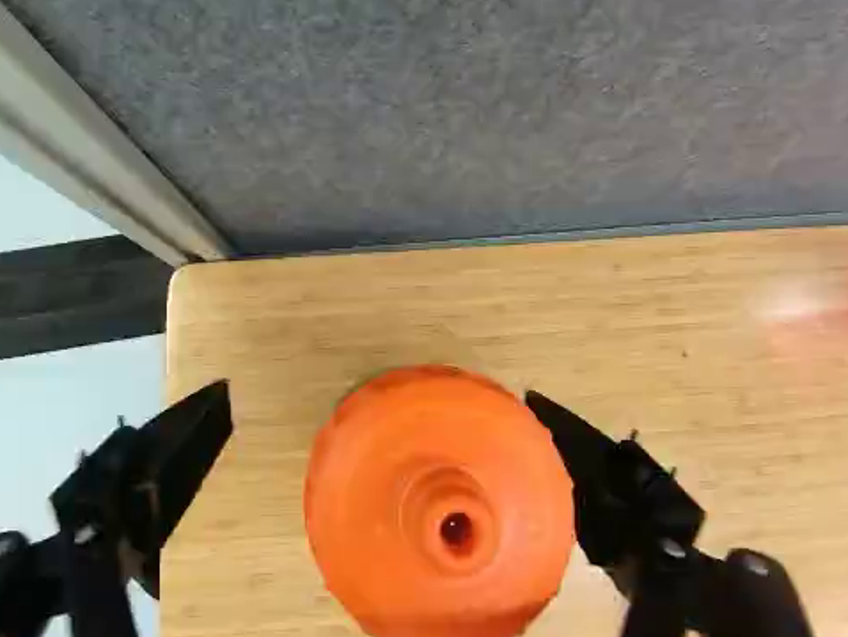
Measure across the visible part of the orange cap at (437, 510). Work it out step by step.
Physical size ≈ 6.4 cm
Opposite edges: (322, 568), (555, 452)
Apparent size = √((555 − 322)² + (568 − 452)²) = 260 px
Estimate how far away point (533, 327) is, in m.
0.314
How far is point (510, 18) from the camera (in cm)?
15.0
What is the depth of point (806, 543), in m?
0.288
